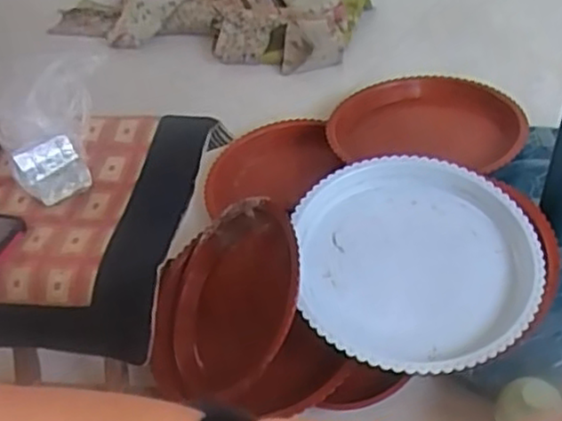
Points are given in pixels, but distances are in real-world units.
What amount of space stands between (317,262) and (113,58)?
2.286 ft

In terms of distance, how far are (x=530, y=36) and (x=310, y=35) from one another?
0.38 metres

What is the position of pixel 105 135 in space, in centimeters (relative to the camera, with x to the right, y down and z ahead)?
(-18.5, -7.9, 74.0)

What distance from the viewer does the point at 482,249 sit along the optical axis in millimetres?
784

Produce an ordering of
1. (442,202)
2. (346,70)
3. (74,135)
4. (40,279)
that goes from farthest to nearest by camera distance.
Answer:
(346,70) > (442,202) > (74,135) > (40,279)

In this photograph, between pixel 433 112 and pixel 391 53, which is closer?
pixel 433 112

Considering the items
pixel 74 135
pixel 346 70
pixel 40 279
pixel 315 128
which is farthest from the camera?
pixel 346 70

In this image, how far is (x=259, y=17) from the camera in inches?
48.28

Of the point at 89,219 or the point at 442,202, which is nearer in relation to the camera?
the point at 89,219

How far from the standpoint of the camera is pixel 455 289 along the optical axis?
2.518ft

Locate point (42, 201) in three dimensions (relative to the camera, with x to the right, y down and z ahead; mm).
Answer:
(-230, -9, 678)

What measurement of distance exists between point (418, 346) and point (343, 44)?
0.67 meters

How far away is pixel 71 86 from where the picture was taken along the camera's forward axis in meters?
0.73

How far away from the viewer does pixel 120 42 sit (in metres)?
1.29

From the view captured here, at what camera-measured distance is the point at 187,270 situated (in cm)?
88.9

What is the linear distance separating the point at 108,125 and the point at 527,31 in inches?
30.45

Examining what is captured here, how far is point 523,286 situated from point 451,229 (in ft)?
0.37

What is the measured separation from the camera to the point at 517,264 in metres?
0.76

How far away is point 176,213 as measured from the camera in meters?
0.67

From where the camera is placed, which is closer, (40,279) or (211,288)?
(40,279)

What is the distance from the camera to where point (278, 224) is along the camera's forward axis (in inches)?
31.34

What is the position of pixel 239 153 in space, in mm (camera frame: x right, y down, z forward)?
(-64, -89, 1077)

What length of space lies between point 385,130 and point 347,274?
0.34 meters
